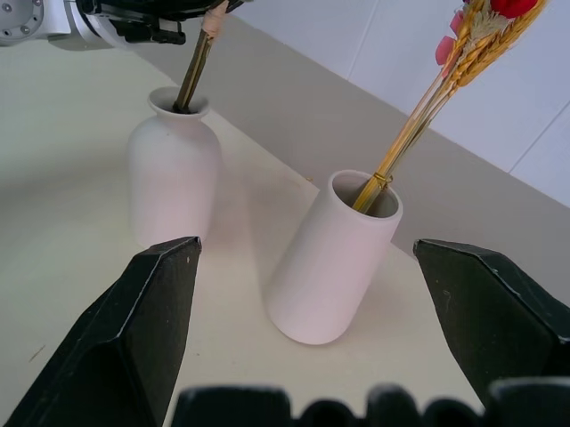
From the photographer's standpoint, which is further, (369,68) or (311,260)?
(369,68)

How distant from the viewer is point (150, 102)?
25.7cm

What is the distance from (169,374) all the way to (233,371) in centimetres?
21.3

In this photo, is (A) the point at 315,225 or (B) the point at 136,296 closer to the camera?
(B) the point at 136,296

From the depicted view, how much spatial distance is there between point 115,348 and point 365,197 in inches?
9.02

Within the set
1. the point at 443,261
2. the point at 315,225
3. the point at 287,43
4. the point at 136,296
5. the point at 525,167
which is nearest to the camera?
the point at 136,296

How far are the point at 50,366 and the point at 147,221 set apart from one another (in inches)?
10.57

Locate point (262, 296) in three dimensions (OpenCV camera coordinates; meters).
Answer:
(-0.017, 0.079, 0.327)

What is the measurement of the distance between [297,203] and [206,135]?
0.624 ft

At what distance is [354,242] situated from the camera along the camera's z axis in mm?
236

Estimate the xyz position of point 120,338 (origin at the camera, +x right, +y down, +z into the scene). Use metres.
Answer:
(-0.026, 0.021, 0.058)

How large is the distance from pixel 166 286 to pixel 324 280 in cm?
19.7

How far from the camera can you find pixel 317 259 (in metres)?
0.255

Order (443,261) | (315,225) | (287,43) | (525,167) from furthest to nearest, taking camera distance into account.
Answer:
(287,43), (525,167), (315,225), (443,261)

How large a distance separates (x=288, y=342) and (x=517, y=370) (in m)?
0.252

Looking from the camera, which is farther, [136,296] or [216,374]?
[216,374]

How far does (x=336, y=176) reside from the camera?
25.3 centimetres

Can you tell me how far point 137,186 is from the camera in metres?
0.292

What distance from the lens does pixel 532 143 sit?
62.8 cm

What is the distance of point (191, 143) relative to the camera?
0.879 feet

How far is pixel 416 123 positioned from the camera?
9.49 inches

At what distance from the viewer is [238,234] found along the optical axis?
0.376 metres

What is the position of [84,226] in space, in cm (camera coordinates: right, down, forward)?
(-18.4, 1.4, 32.8)
